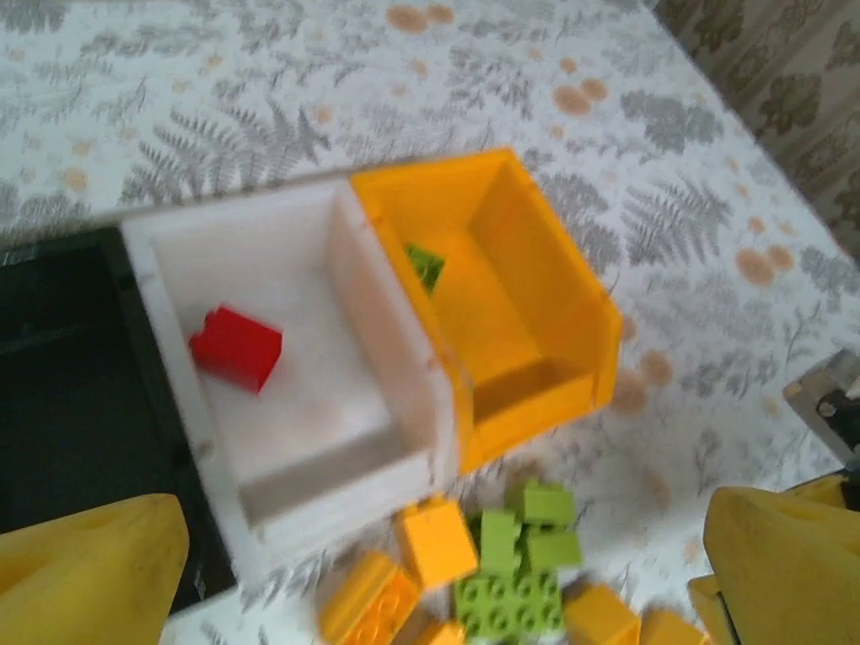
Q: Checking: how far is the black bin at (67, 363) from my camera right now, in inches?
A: About 11.4 in
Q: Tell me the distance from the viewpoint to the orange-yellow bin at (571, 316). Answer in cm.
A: About 33.9 cm
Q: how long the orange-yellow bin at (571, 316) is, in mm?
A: About 181 mm
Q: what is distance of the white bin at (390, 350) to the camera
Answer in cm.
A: About 29.5 cm
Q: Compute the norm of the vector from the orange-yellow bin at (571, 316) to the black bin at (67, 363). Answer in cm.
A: About 29.9 cm
